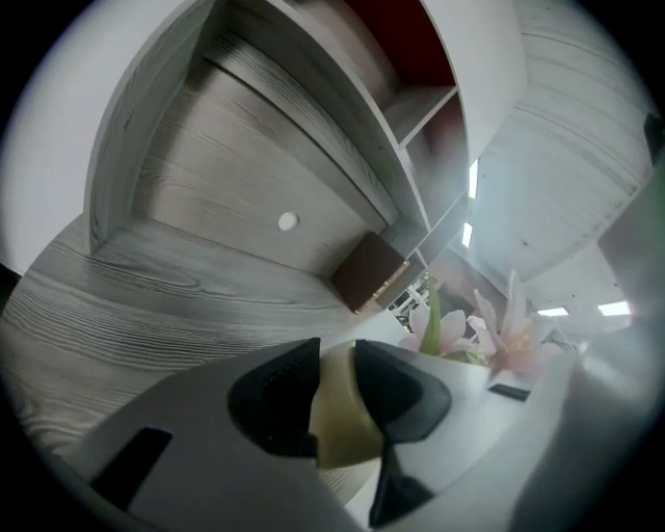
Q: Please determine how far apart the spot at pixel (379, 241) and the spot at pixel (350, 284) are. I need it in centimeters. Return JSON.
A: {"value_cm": 17}
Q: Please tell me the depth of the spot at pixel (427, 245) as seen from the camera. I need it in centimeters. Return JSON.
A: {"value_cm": 67}
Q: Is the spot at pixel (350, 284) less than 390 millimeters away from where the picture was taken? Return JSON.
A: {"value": false}
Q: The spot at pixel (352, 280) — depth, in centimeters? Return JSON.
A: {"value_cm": 51}
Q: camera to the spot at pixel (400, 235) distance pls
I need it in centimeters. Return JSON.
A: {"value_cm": 49}
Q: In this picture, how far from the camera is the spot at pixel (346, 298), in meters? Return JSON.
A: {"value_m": 0.51}
